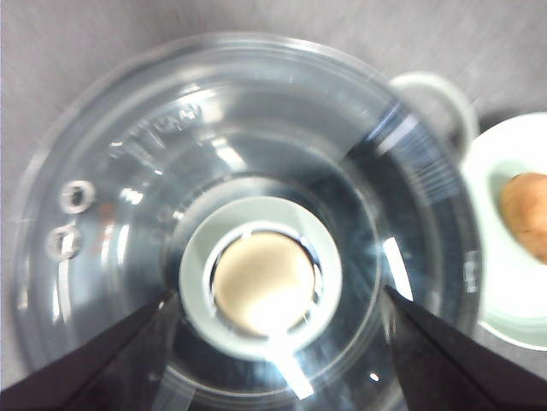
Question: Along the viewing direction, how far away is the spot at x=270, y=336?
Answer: 144 millimetres

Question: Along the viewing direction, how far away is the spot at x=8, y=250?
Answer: 187 millimetres

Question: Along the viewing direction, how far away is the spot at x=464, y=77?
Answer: 373 millimetres

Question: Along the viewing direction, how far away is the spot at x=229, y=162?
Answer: 288 millimetres

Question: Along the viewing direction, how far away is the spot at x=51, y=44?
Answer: 341 millimetres

